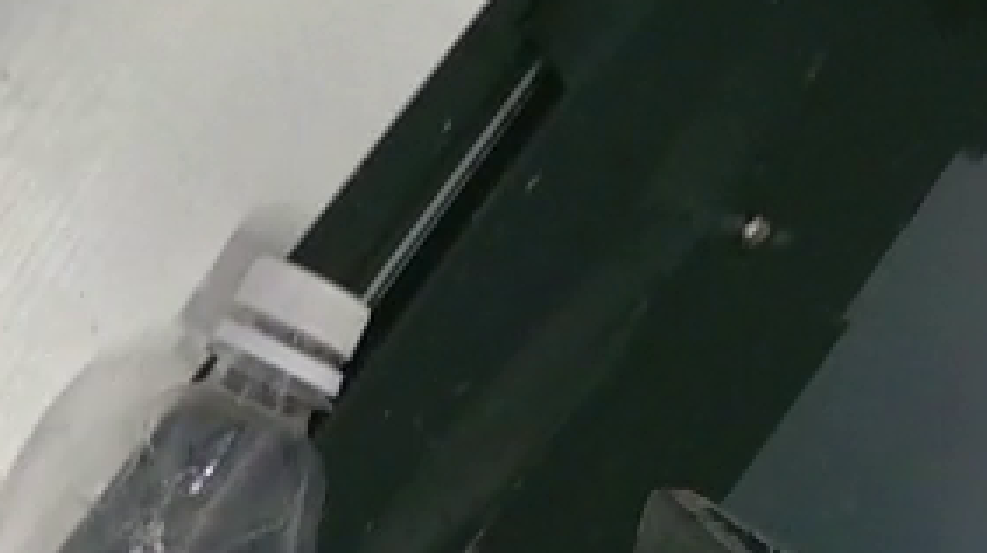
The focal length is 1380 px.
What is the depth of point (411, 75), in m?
0.330
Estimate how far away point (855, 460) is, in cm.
44.1
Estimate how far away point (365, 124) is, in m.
0.328
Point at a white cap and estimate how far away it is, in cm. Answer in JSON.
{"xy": [281, 295], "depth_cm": 30.6}
